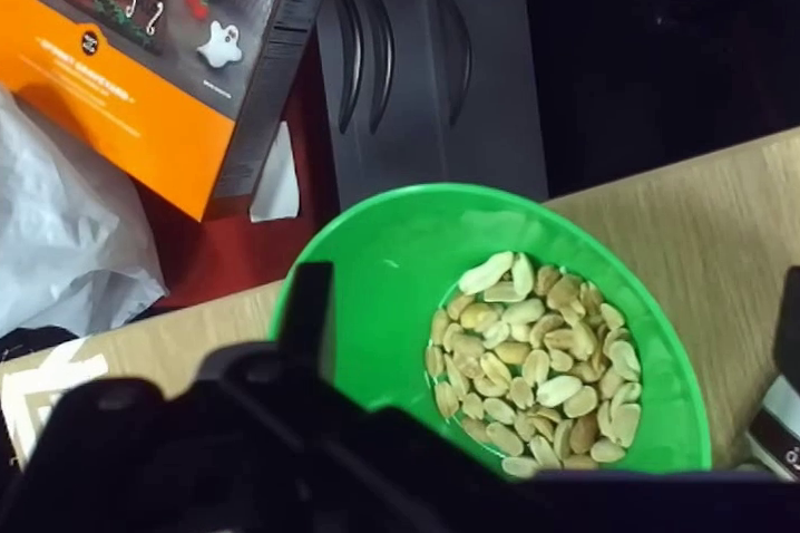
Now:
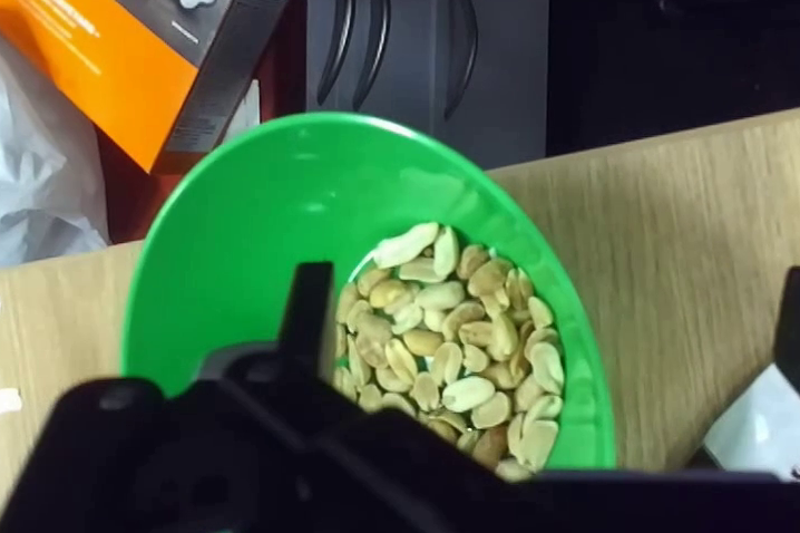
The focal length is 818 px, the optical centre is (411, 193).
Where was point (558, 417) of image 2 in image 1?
[640, 400]
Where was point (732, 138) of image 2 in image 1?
[754, 155]
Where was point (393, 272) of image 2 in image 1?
[479, 297]
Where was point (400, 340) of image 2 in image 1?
[493, 353]
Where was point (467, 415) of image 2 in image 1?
[560, 408]
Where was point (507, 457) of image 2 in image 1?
[600, 438]
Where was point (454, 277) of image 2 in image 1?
[533, 295]
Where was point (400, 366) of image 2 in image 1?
[495, 374]
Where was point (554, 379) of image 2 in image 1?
[632, 369]
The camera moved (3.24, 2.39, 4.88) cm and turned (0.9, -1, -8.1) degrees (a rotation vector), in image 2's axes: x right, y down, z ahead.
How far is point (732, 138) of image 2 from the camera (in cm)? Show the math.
Same point in image 1: (754, 155)
Lens distortion: small
Without the rotation = (754, 155) rotated by (-0.9, 1, 8.1) degrees = (772, 218)
Disparity in y = 218 - 138 = 80 px
Pixels from centre = 218 - 193 = 25 px
Depth = (focal length * move down - pixels from centre * move ahead) / disparity = (818 * 2.39 - 25 * 4.88) / 80 = (1955.02 - 122) / 80 = 1833.02 / 80 = 22.9 cm
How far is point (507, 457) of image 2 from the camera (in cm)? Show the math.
Same point in image 1: (600, 438)
Lens distortion: small
Without the rotation = (600, 438) rotated by (-0.9, 1, 8.1) degrees = (578, 478)
Disparity in x = 578 - 507 = 71 px
Pixels from centre = 578 - 411 = 167 px
Depth = (focal length * move right - pixels from centre * move ahead) / disparity = (818 * 3.24 - 167 * 4.88) / 71 = (2650.32 - 814.96) / 71 = 1835.36 / 71 = 25.9 cm
